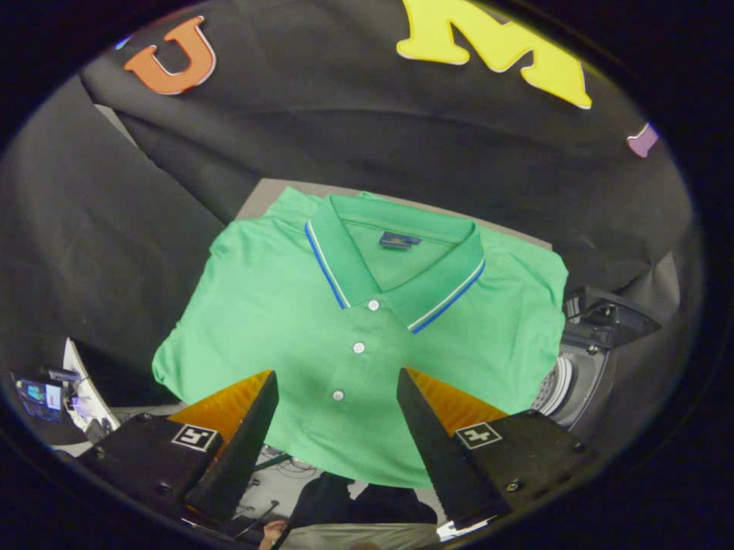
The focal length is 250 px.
- I want to know how far point (511, 290) is from the camera. Report lengths in mm.
- About 194 mm from the camera.
- Give me the range from the camera to point (311, 180). Report lengths in mm.
- Approximately 775 mm.
- Find the green polo shirt and give the pixel.
- (302, 306)
